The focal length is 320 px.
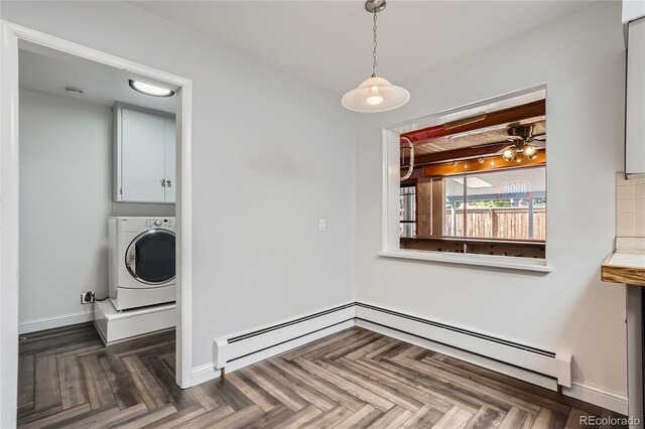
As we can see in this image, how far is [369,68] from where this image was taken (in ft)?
8.69

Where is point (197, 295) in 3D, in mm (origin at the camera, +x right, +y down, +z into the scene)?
(-847, 548, 2158)

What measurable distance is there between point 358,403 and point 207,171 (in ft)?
5.81

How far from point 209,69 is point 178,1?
0.45 meters

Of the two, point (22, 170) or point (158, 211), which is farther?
point (158, 211)

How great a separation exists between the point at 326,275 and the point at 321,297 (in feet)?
0.68

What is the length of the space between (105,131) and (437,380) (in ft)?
12.9

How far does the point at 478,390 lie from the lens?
2.04 m

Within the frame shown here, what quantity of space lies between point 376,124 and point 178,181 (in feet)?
6.25

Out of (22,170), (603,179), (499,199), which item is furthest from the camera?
(499,199)

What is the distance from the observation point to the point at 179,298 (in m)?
2.09

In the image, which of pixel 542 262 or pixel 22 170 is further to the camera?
pixel 22 170

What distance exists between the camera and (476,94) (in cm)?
240

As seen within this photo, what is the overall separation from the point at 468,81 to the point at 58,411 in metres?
3.45

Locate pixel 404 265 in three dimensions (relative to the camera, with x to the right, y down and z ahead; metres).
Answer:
(0.75, 0.46, 2.90)

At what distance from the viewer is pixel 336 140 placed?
3.14m

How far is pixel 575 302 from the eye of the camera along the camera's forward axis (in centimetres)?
196

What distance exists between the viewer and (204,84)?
7.20ft

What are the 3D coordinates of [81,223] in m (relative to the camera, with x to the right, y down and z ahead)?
(-2.46, 0.09, 3.26)

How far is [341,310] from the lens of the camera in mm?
3123

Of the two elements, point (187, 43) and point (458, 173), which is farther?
point (458, 173)

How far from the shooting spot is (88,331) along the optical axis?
3.07 m

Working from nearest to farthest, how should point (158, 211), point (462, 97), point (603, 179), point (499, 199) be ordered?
1. point (603, 179)
2. point (462, 97)
3. point (158, 211)
4. point (499, 199)
